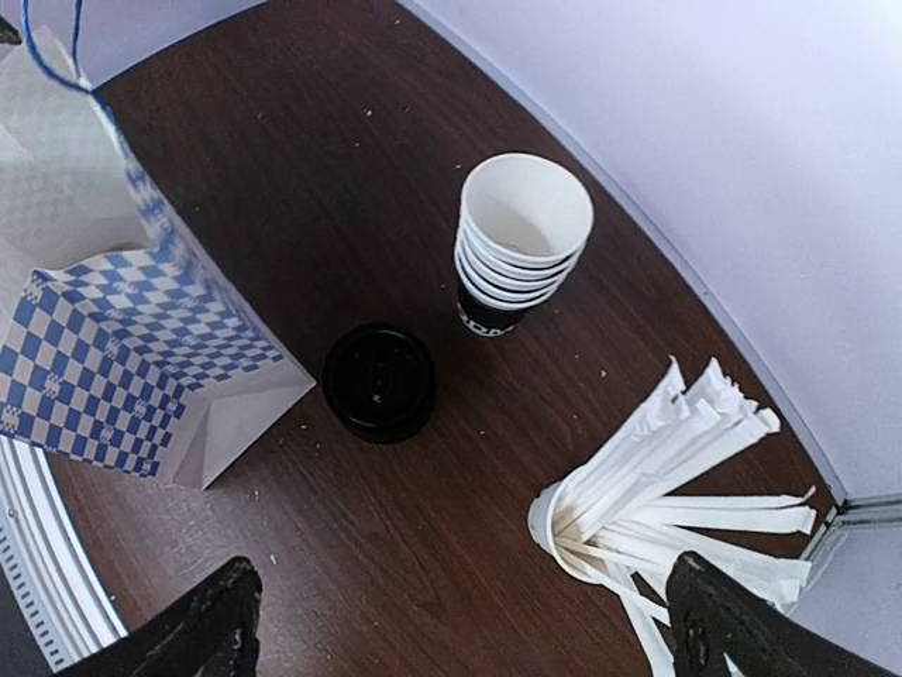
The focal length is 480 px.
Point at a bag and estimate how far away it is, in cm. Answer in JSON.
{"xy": [143, 367], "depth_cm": 24.8}
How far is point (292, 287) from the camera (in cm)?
45.7
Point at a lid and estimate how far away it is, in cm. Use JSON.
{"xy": [381, 373], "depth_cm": 38.4}
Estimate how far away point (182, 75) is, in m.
0.548
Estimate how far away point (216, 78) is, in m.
0.550
